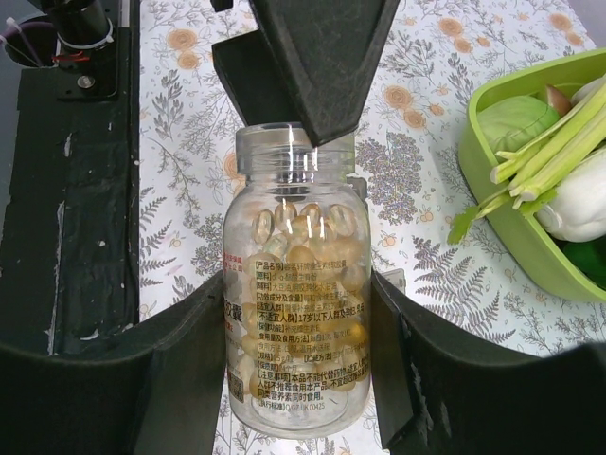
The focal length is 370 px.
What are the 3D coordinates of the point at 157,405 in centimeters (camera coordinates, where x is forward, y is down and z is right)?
(7.0, 3.3, -2.8)

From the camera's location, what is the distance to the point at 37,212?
0.385m

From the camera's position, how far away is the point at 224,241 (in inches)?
4.72

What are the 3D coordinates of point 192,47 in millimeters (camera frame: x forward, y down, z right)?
(497, -247, -149)

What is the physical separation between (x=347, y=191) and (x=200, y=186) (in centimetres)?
33.0

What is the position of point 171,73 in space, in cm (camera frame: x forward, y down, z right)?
(47.6, -20.3, -16.9)

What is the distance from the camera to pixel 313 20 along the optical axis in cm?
8.7

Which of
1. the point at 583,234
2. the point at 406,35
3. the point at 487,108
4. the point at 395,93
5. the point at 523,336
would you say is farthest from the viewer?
the point at 406,35

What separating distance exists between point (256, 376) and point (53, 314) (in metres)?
0.327

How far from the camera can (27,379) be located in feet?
0.139

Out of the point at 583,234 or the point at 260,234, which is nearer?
the point at 260,234

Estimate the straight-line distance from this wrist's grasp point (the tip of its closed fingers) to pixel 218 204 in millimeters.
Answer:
282

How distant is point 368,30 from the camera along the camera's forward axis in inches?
3.57

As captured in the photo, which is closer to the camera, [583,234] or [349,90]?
[349,90]

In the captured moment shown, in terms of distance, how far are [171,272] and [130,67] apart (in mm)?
283

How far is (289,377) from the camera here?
0.349ft

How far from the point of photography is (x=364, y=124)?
47.7 cm

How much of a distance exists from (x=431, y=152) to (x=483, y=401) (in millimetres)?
460

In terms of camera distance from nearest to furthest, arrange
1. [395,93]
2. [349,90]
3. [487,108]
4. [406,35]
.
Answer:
[349,90]
[487,108]
[395,93]
[406,35]

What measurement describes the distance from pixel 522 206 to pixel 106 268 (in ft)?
1.328

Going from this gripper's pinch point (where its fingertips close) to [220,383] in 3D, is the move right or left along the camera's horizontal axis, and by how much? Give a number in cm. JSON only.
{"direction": "left", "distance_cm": 2.5}

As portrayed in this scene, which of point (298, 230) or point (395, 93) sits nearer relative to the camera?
point (298, 230)

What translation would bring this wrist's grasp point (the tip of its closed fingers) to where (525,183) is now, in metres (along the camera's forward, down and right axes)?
(0.179, -0.062, 0.199)

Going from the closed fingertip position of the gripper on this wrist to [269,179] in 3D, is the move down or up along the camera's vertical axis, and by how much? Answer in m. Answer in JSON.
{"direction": "up", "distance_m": 0.034}

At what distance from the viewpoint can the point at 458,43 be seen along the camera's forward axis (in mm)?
560

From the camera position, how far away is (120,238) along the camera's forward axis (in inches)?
15.20

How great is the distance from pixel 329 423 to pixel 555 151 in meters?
0.351
